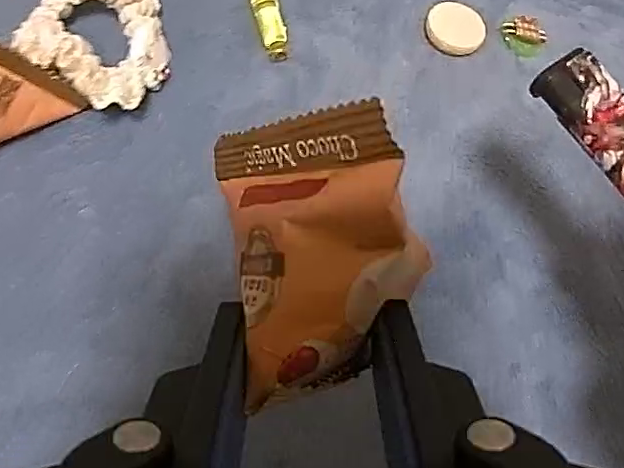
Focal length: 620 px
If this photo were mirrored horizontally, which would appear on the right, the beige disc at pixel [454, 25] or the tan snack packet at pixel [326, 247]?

the tan snack packet

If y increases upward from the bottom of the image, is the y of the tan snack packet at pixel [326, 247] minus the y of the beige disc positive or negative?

negative

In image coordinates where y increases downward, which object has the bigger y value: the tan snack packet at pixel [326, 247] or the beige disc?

the tan snack packet

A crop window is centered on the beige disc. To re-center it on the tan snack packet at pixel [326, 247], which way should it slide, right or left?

left

